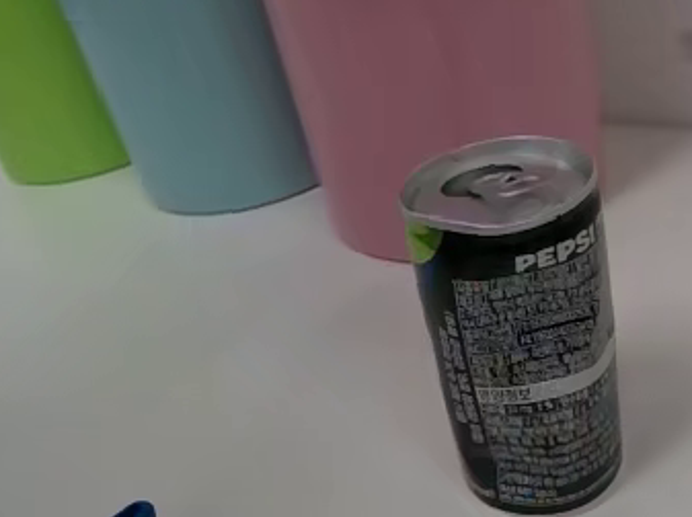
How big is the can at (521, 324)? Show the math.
Physical size ≈ 11.0 cm
Edges: (491, 142), (552, 511)
Apparent size = √((552 − 491)² + (511 − 142)²) = 374 px
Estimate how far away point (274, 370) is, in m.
0.336
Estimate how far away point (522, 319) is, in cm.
20.9
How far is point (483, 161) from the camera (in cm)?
22.5
